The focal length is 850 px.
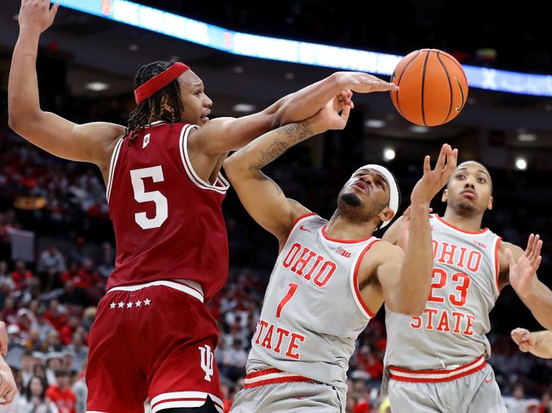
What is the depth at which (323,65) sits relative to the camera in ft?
73.6

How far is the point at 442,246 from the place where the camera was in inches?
225

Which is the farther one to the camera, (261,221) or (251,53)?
(251,53)

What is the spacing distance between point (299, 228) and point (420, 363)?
142 cm

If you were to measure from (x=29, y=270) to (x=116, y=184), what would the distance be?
38.7 feet

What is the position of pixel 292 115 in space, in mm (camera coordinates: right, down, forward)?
(71, -394, 3681)

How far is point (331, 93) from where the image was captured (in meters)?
3.54

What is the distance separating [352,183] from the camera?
462cm

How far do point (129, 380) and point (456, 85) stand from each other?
2.46 metres

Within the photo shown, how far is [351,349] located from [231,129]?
1443 mm

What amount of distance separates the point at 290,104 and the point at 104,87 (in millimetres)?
21894

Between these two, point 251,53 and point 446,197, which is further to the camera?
point 251,53

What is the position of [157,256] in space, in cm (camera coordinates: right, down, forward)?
(-49, 21, 352)

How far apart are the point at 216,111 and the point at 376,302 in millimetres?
22852

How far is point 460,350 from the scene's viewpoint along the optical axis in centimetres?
540

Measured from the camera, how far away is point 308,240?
450cm

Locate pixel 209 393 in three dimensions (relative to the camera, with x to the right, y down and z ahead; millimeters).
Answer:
(-264, 739, 3356)

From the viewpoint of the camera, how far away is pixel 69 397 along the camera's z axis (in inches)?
398

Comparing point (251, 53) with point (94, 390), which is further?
point (251, 53)

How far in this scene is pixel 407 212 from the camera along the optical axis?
16.8 feet

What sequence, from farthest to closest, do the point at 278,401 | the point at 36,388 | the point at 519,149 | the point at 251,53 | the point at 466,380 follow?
the point at 519,149, the point at 251,53, the point at 36,388, the point at 466,380, the point at 278,401

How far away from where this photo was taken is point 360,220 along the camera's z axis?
458 cm

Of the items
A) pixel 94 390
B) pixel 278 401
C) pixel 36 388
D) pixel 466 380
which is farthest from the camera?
pixel 36 388
